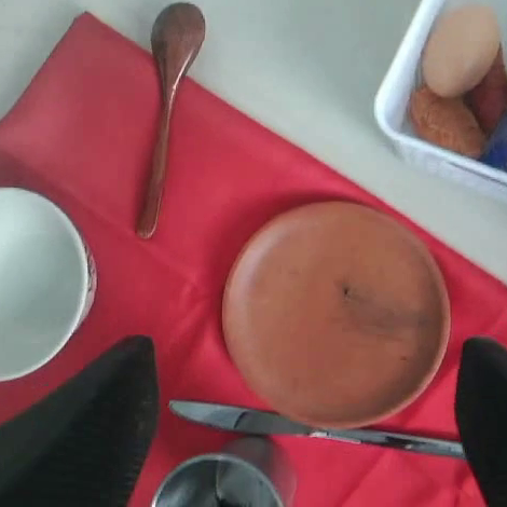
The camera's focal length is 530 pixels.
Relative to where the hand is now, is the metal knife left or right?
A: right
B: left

B

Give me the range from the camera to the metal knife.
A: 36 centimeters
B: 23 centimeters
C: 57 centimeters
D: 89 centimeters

A

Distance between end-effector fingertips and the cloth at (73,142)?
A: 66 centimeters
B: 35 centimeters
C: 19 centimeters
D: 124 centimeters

B

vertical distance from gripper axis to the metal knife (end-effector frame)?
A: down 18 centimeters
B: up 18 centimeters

A

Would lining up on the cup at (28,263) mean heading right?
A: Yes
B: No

B

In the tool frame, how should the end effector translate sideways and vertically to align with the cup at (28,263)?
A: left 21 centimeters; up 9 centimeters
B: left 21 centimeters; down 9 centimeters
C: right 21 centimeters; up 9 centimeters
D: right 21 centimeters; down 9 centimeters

B

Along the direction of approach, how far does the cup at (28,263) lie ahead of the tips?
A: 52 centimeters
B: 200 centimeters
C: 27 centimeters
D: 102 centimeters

C

